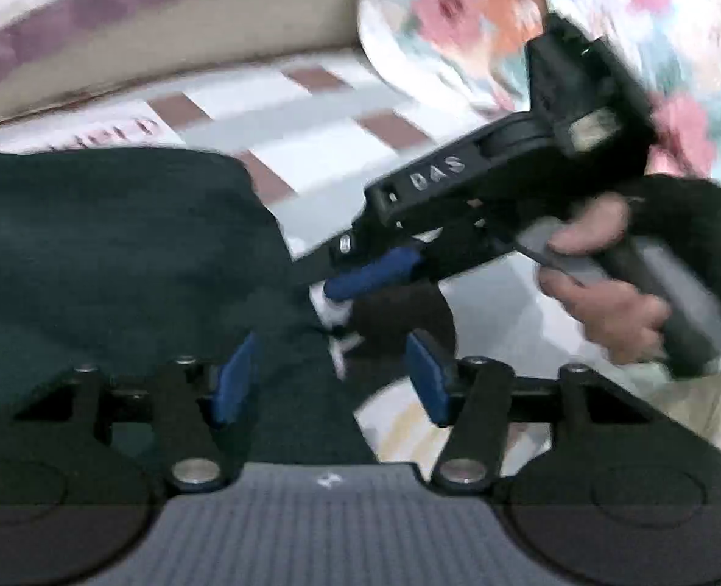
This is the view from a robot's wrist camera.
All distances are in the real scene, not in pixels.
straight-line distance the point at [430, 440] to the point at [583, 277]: 12.2cm.
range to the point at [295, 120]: 42.8cm.
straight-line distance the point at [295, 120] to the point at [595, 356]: 35.2cm.
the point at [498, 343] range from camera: 30.6cm.
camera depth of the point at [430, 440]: 24.9cm.
